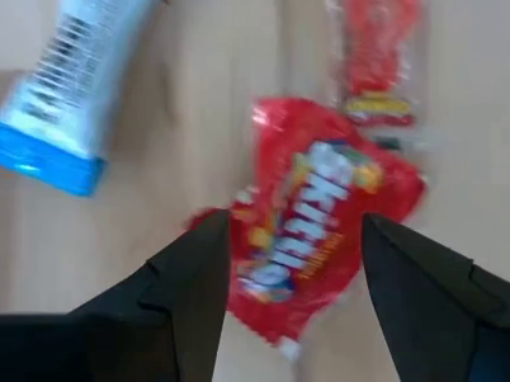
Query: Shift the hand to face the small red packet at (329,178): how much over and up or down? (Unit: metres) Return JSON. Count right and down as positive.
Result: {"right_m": 0.011, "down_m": -0.006}
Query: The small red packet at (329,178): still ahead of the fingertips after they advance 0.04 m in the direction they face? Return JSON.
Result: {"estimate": false}
